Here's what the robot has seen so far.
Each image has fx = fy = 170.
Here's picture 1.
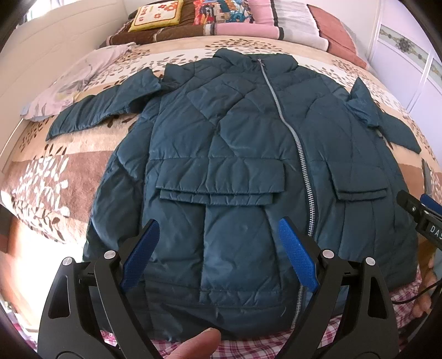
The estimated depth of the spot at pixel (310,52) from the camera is 60.2 cm.
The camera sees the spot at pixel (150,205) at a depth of 17.8 cm.
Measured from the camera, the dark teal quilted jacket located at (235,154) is 20.3 cm away.
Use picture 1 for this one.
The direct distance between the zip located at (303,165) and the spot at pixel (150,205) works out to 19.0 cm.
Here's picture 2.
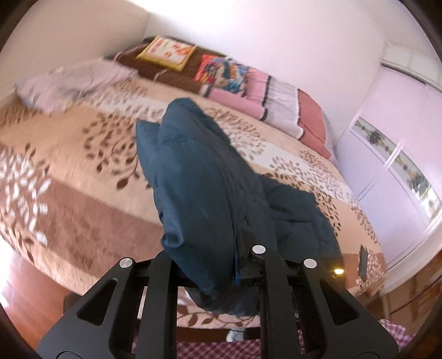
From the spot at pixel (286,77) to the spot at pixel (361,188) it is 142.1 cm.
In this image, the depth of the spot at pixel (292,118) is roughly 118.8 cm.
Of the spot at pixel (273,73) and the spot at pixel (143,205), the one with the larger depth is the spot at pixel (273,73).
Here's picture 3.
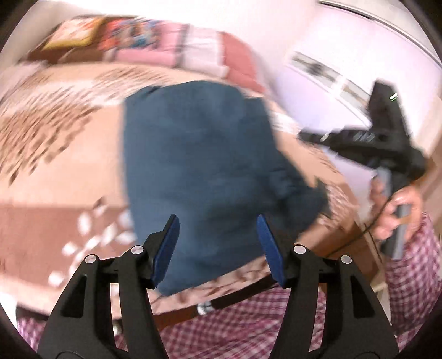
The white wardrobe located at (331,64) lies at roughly 118.2 cm from the camera.
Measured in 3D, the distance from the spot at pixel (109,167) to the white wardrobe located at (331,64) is 205.6 cm.
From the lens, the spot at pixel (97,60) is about 59.4 cm away.
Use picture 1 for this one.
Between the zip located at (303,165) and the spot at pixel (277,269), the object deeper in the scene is the zip located at (303,165).
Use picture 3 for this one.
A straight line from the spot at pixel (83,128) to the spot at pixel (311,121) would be 185.6 cm long.
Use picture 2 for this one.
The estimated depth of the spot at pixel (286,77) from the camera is 136.0 cm.
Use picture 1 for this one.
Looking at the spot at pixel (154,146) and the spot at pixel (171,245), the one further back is the spot at pixel (154,146).
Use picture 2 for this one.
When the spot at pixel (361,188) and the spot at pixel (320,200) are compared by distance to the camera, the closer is the spot at pixel (320,200).
